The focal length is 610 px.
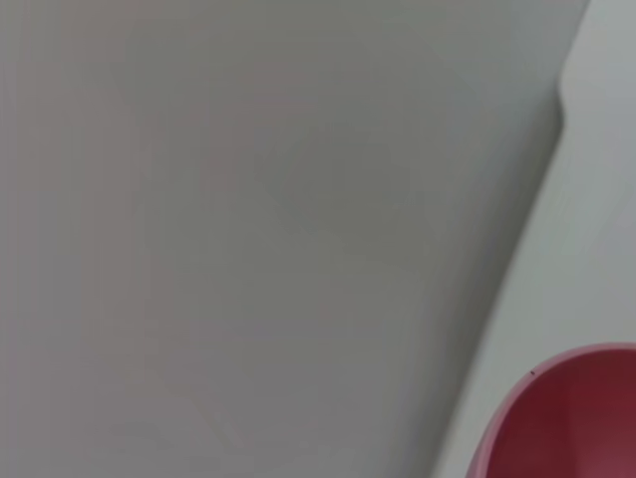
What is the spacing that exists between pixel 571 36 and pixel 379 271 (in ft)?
0.814

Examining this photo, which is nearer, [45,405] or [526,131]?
[45,405]

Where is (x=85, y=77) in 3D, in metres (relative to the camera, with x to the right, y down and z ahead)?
(-0.126, -0.087, 0.333)

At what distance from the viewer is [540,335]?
0.386 metres

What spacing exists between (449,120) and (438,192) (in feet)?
0.171

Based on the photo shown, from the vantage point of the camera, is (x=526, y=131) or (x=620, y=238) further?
(x=526, y=131)

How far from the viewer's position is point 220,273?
1.184 ft

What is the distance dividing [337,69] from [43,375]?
25.0 centimetres

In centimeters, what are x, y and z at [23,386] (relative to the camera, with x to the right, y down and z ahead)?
(-15.1, 7.6, 31.5)

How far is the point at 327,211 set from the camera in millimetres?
393

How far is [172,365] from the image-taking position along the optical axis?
1.149ft

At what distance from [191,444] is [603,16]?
0.423 m

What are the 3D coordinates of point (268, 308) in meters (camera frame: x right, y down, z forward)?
(-0.031, 0.043, 0.377)

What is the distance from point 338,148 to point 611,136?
0.585ft

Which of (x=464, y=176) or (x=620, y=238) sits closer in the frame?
(x=620, y=238)

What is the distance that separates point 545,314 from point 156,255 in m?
0.241

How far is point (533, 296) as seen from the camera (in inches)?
15.87

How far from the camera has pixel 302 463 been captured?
1.292ft

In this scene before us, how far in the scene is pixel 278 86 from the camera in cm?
38.1

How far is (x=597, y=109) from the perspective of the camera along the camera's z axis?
1.402 feet

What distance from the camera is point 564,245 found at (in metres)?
0.399
